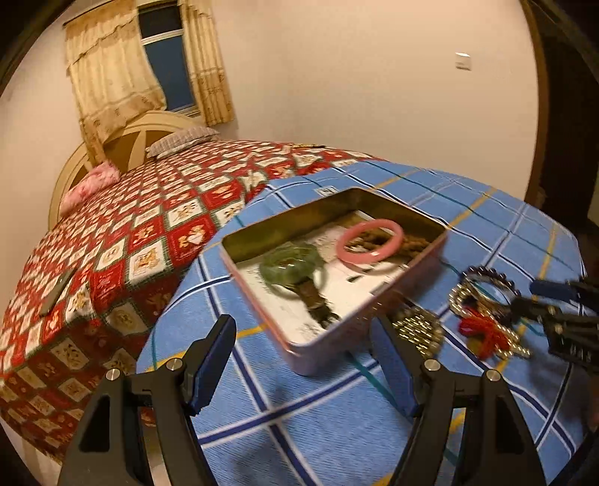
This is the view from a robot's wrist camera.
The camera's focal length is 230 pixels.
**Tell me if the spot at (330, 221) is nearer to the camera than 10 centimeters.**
No

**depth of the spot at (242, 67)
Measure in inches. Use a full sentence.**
The z-distance from the camera to the spot at (242, 67) is 66.9 inches.

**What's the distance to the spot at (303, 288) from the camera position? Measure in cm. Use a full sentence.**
The spot at (303, 288) lies at roughly 20.2 centimeters from the camera.

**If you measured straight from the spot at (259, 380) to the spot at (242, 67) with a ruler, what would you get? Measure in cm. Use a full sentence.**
The actual distance between the spot at (259, 380) and the spot at (242, 67) is close to 262.7 centimeters.

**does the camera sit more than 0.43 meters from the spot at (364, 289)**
No

